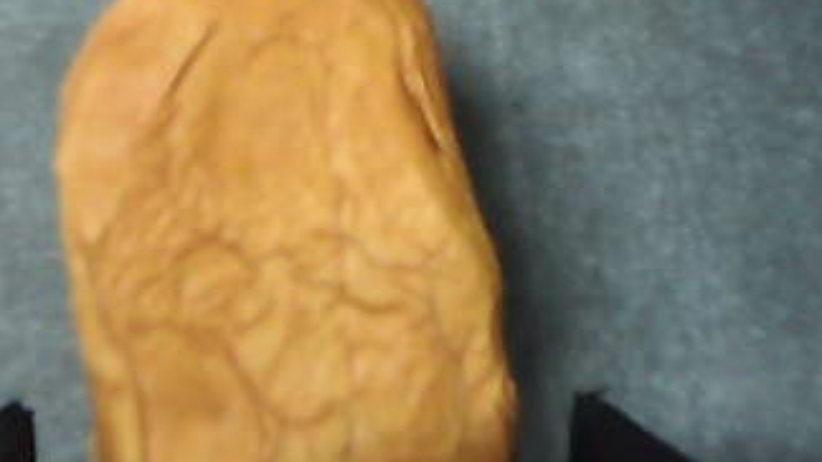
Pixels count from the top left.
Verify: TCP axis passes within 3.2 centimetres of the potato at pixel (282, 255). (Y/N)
Y
